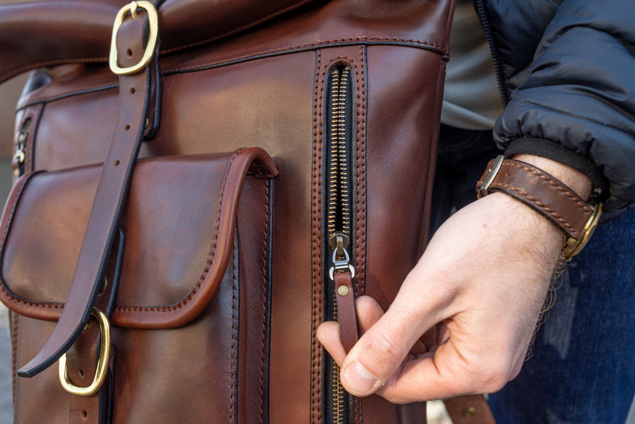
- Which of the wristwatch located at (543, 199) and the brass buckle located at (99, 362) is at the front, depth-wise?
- The wristwatch
